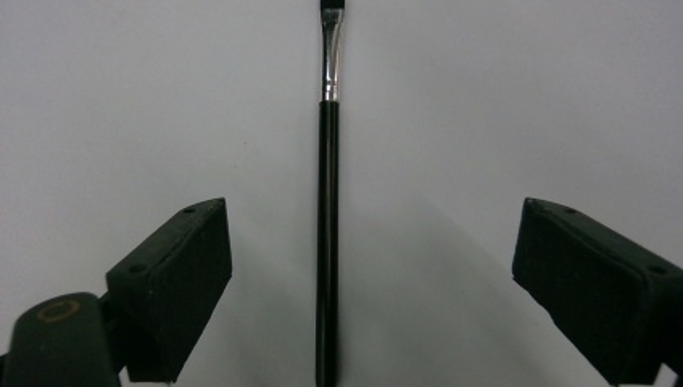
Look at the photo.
The surface at (633,74) lies at a distance from the brush seen at (327,226) of about 14.0 centimetres.
Looking through the camera, the surface at (355,63) is about 13.7 centimetres away.
The surface at (110,194) and the surface at (521,94) are 16.0 centimetres apart.
From the lens, the brush seen at (327,226) is about 12.4 centimetres away.
